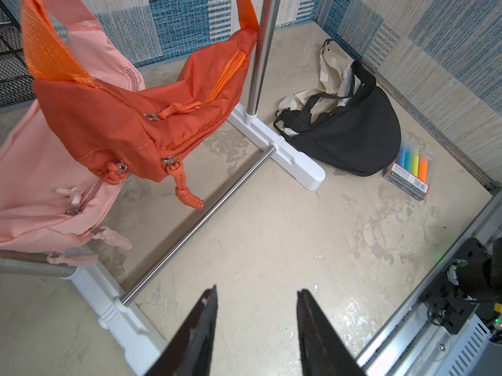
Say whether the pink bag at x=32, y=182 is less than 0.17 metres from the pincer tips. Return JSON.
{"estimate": false}
